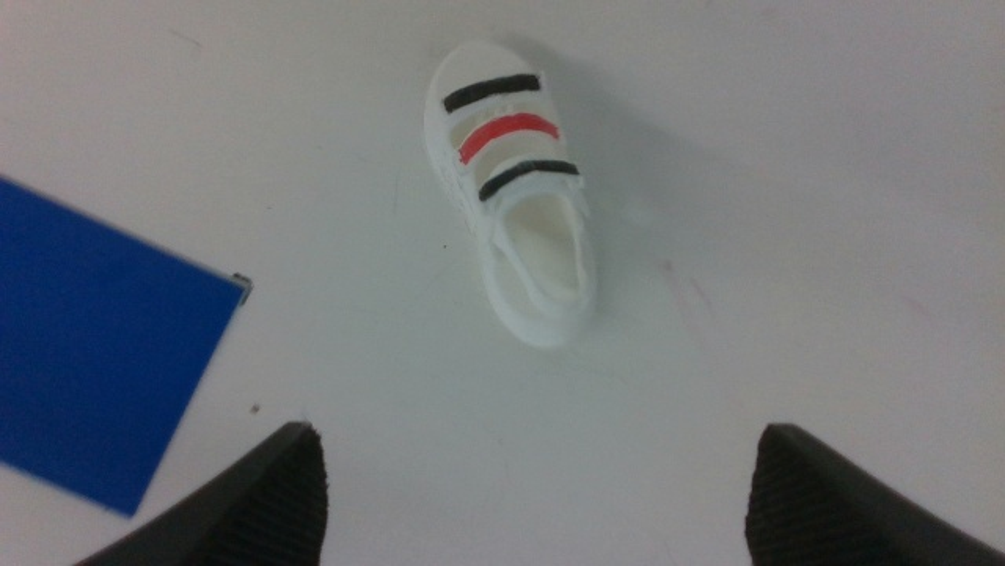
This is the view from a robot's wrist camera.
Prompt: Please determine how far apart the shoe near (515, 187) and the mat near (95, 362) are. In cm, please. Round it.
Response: About 19 cm.

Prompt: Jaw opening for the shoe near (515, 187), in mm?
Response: About 51 mm.

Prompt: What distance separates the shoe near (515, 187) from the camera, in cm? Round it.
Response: About 28 cm.

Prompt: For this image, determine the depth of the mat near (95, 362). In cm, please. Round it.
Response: About 30 cm.

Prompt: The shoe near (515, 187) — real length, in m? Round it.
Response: About 0.14 m.

